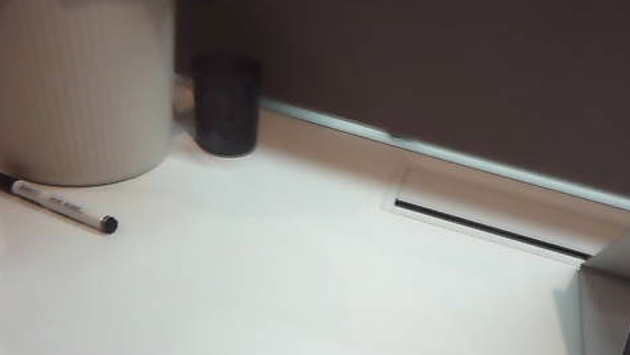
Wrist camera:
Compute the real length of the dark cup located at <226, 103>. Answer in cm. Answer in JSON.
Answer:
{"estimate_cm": 12.1}
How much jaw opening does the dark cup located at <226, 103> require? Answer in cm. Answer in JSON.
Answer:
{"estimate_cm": 7.5}
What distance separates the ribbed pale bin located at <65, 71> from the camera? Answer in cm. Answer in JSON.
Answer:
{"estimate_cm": 53.1}
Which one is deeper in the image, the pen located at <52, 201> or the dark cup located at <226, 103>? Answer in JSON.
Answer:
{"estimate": "dark cup"}
